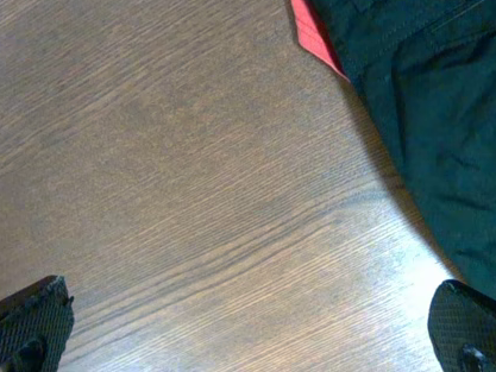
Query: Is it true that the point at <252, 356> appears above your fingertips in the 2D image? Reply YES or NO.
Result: NO.
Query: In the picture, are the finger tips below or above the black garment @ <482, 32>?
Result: Below.
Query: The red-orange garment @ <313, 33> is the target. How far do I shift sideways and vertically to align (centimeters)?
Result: 4.7 right and 3.4 up
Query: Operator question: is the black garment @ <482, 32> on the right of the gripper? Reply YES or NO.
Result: YES.
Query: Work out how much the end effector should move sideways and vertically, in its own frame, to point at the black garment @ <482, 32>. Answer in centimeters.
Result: 15.5 right and 4.0 up
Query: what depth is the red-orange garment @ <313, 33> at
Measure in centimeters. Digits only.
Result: 29.3
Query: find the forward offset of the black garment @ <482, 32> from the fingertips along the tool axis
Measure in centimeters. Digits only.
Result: 19.9
